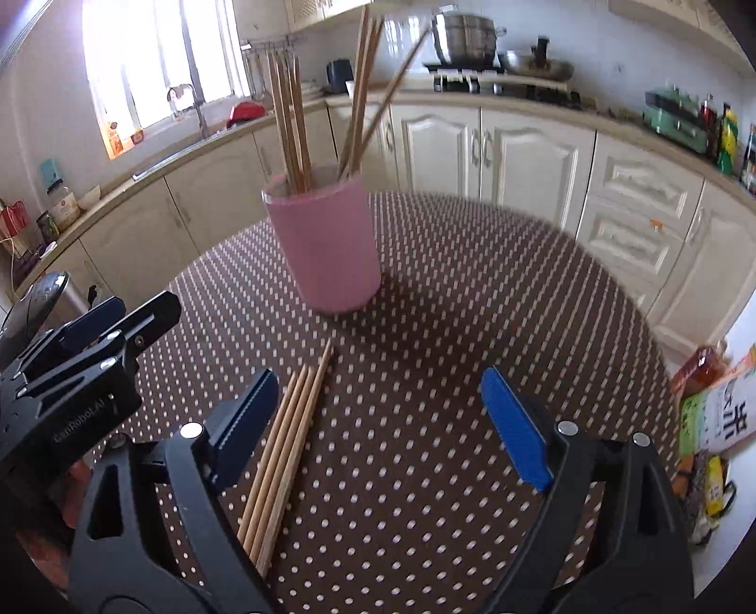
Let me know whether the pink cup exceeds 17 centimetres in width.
No.
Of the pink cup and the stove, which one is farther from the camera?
stove
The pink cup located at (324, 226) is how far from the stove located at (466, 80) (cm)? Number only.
116.6
